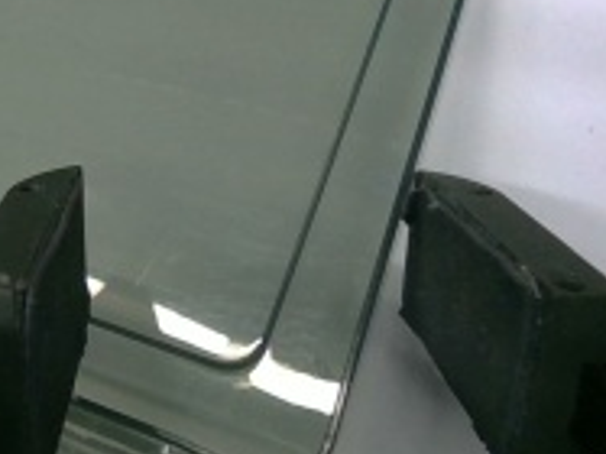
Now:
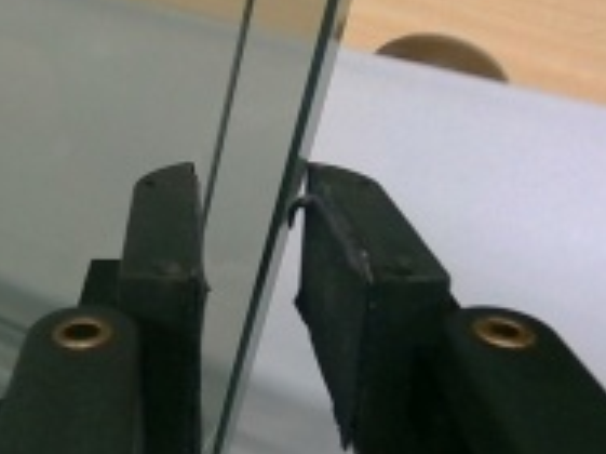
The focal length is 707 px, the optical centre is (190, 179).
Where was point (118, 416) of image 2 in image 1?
on the gripper
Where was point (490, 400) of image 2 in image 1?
on the gripper
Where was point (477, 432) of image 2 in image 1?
on the gripper
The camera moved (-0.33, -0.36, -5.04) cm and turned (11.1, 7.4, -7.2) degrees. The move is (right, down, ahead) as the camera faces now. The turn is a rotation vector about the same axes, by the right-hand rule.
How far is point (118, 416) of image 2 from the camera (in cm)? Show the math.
In image 1: it moves with the camera, so can't triangulate
Depth by eye ≈ 5.7 cm
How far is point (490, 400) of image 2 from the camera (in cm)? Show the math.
In image 1: it moves with the camera, so can't triangulate
Depth by eye ≈ 6.0 cm
